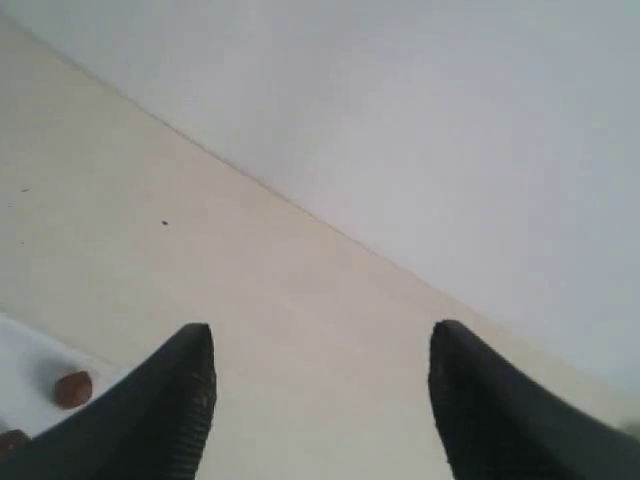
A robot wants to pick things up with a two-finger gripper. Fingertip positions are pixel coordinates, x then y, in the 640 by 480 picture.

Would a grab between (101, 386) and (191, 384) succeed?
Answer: No

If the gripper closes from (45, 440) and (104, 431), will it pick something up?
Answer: No

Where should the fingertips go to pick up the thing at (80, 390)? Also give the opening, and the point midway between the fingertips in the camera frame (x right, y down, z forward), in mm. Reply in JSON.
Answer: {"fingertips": [[42, 388], [106, 392]], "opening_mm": 44, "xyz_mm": [-181, 127, 371]}

